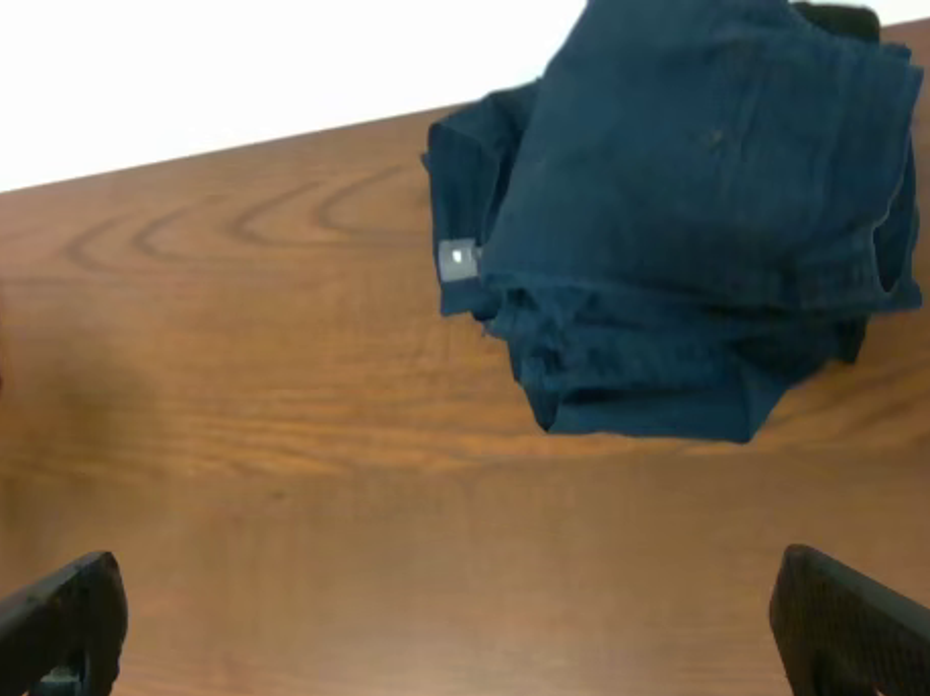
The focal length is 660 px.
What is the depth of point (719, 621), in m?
0.408
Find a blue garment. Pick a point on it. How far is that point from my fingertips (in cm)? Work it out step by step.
Where the fingertips would meet: pixel (441, 604), depth ~ 9.5 cm
Blue garment: pixel (677, 210), depth ~ 42.0 cm
Forward = object depth - fingertip depth = 42.0 - 9.5 = 32.5 cm
Right of the fingertips ~ 15.0 cm
Down from the fingertips ~ -13.2 cm
Distance = sqrt(forward**2 + right**2 + down**2) = sqrt(32.5**2 + 15.0**2 + (-13.2)**2) = 38.2 cm
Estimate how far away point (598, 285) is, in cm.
42.5
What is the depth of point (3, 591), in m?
0.559
